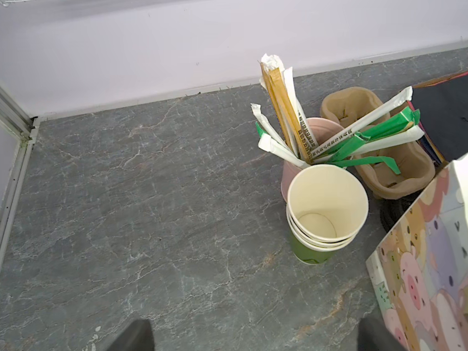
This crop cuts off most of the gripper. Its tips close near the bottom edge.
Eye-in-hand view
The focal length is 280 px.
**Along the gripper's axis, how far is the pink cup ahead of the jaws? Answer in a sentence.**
The approach-axis offset between the TCP and the pink cup is 0.339 m.

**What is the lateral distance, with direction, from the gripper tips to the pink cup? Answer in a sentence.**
Laterally, the pink cup lies away from the gripper tips by 0.112 m right.

